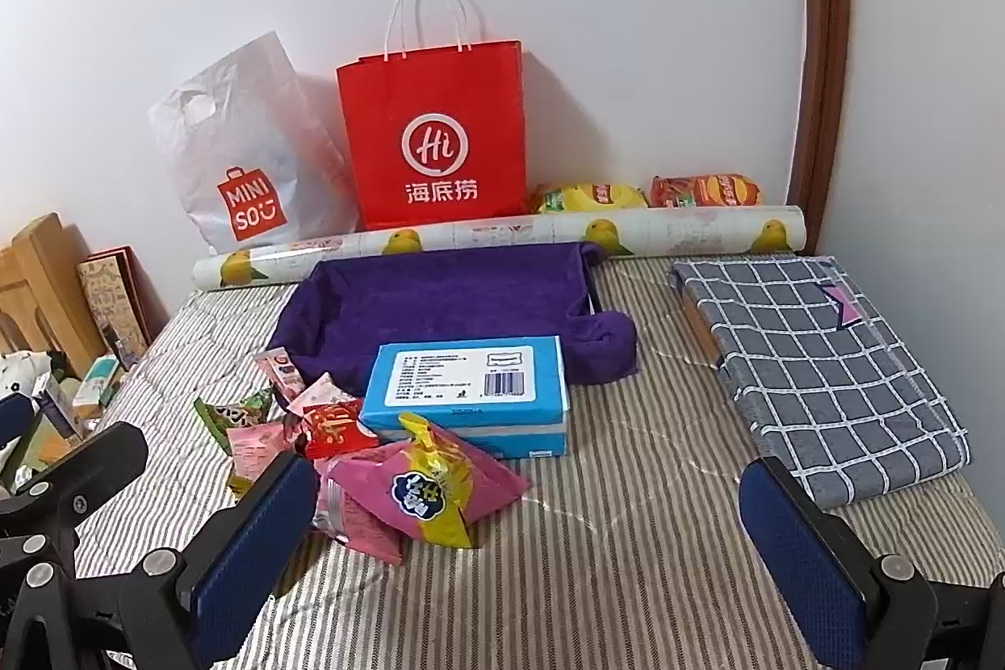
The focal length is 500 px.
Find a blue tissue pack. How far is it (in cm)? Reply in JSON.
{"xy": [499, 393], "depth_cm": 36.8}
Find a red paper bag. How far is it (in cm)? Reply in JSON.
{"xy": [431, 120], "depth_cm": 57.7}
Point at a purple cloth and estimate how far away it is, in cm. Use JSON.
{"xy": [355, 306], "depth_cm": 57.0}
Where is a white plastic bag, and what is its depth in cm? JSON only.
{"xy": [257, 171], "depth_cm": 56.4}
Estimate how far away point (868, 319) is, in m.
0.464
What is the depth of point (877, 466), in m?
0.316
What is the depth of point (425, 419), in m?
0.346
